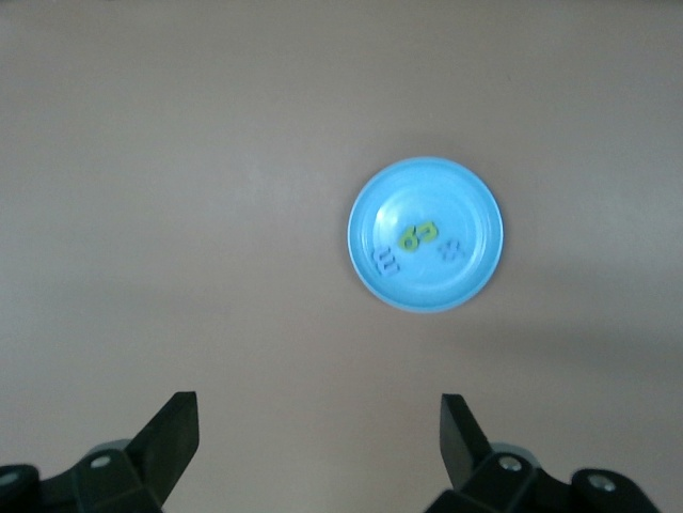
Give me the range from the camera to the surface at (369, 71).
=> 561 millimetres.
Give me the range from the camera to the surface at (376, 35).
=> 555 millimetres.
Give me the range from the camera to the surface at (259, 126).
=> 593 millimetres.
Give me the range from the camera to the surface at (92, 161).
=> 644 millimetres.
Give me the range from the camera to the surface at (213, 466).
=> 650 millimetres.
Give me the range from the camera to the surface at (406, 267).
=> 568 millimetres.
